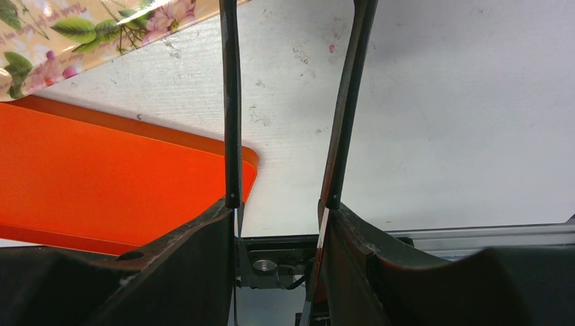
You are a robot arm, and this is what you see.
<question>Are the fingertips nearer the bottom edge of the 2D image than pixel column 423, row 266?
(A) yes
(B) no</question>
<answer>B</answer>
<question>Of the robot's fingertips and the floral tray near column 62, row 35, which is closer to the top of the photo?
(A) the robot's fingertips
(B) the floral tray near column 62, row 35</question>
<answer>B</answer>
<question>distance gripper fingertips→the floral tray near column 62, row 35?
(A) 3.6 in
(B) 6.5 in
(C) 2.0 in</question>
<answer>B</answer>
